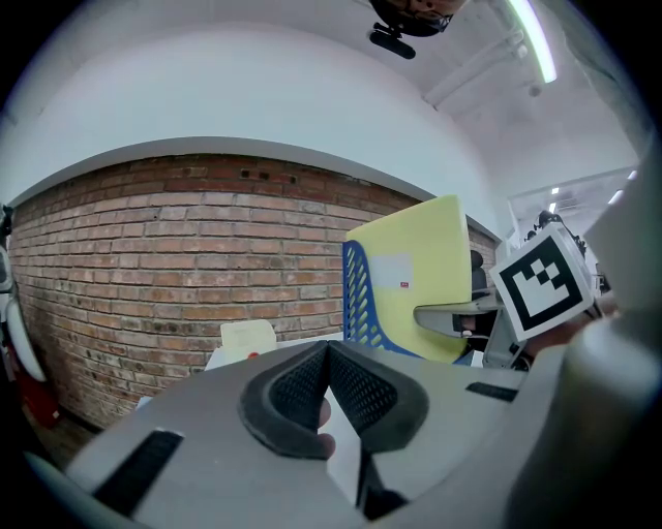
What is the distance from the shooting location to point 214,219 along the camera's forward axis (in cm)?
46.9

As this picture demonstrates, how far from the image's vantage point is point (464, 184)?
3.409ft

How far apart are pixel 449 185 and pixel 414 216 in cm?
111.5

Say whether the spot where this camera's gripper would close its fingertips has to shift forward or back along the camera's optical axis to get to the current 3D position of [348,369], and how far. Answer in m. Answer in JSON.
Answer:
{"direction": "back", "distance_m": 0.027}

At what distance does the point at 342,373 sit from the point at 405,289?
167 millimetres

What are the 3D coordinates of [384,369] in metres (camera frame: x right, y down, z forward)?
(0.027, 0.052, 0.067)

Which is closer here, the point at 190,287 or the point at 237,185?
the point at 190,287

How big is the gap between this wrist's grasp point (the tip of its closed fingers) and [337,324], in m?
0.56

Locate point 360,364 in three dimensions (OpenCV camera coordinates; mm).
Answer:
(16, 53, 75)

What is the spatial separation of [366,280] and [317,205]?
459 mm

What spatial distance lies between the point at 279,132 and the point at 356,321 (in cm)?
63.3

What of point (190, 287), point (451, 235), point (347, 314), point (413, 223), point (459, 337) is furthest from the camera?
point (190, 287)

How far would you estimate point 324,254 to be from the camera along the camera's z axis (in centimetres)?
62.9

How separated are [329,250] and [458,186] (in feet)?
4.01

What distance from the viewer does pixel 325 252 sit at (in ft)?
2.07

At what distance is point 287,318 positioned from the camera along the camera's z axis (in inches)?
21.83

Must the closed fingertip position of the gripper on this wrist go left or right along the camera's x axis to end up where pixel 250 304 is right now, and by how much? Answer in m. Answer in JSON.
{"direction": "left", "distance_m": 0.285}

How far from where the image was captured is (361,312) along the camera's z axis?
28.6 centimetres

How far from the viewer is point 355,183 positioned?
2.324ft

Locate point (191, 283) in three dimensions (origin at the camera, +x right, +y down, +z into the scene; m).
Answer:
(-0.469, 0.063, 0.428)

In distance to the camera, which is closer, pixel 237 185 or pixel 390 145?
pixel 237 185

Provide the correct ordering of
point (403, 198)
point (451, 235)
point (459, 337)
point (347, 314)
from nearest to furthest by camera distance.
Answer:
point (459, 337) → point (451, 235) → point (347, 314) → point (403, 198)

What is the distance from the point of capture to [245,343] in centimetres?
30.1

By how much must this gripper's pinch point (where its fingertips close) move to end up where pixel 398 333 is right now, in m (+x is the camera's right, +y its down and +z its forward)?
(0.097, 0.051, 0.106)

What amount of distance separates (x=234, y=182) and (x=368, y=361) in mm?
677

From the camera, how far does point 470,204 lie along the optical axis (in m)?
1.04

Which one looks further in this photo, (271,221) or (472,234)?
(472,234)
